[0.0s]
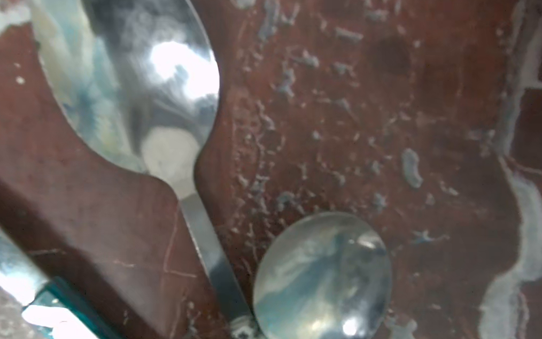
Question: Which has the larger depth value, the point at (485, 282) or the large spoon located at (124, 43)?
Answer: The point at (485, 282).

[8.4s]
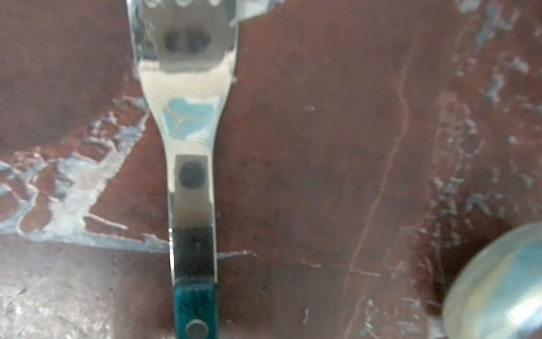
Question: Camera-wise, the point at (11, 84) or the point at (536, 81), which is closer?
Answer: The point at (11, 84).

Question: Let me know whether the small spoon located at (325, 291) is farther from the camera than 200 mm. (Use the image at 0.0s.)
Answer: No.

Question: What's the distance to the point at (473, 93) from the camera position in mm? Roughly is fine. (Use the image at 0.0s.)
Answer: Approximately 105 mm.

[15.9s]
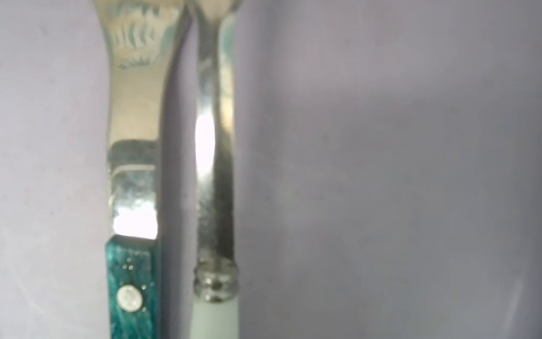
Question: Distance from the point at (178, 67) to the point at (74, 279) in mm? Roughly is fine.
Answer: Approximately 57 mm.

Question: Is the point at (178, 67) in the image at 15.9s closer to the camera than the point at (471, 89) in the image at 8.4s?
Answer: Yes.

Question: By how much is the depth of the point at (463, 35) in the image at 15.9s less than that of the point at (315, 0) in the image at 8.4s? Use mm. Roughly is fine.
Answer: 20 mm.

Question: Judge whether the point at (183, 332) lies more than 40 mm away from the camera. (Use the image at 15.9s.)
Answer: Yes.

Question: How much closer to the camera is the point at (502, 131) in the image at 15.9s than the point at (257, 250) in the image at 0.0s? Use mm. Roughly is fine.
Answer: 25 mm.

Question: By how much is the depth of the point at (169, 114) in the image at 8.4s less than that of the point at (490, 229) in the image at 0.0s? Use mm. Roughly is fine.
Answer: 23 mm.

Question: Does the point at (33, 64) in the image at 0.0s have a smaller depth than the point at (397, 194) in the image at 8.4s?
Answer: Yes.

